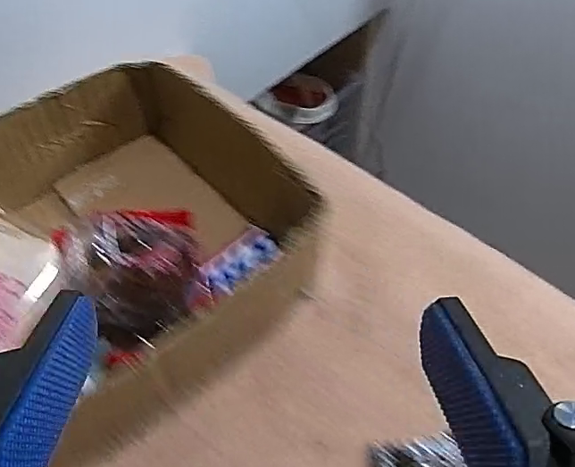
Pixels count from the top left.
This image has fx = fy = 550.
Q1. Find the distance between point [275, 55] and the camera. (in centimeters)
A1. 58.3 cm.

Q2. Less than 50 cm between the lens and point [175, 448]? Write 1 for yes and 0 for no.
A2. 1

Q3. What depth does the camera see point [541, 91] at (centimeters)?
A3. 64.5 cm.

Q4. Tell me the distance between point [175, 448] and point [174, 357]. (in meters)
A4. 0.052 m.

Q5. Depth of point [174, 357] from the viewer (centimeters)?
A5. 21.9 cm.

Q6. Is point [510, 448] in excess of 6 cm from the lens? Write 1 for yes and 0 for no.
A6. 1

